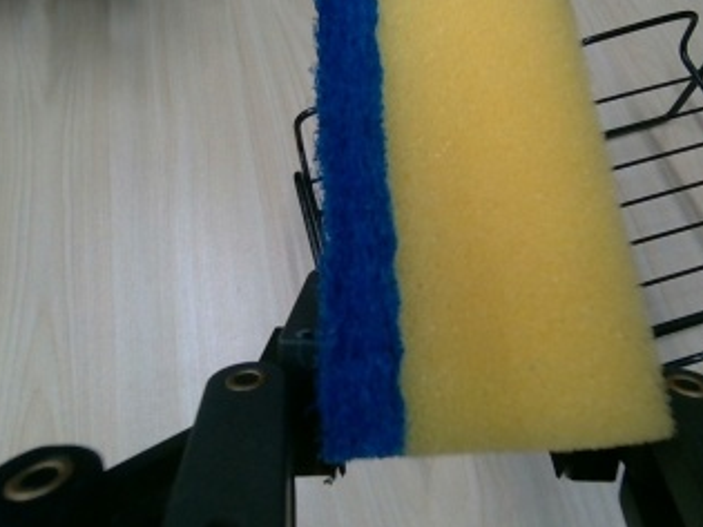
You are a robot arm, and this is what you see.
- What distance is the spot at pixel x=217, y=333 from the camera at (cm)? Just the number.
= 24.1
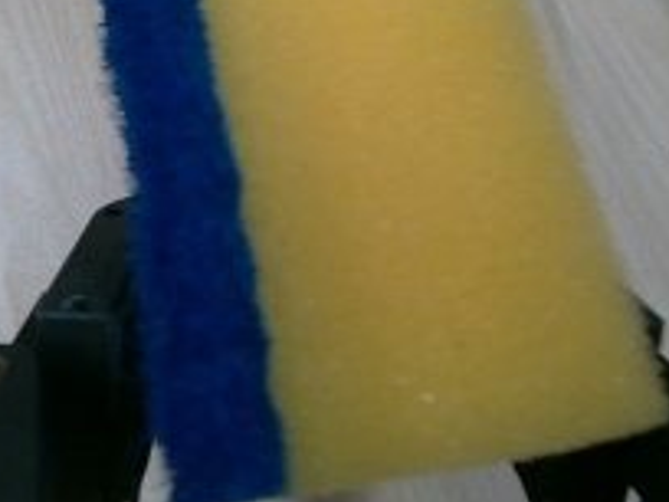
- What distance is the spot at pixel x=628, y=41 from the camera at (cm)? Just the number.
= 18.1
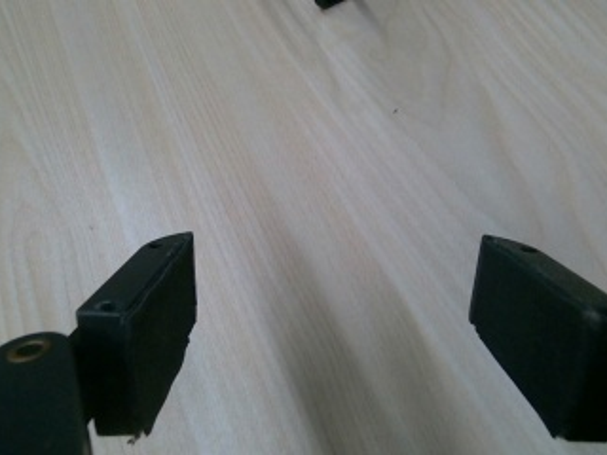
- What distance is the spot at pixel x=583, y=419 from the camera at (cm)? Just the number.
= 7.1
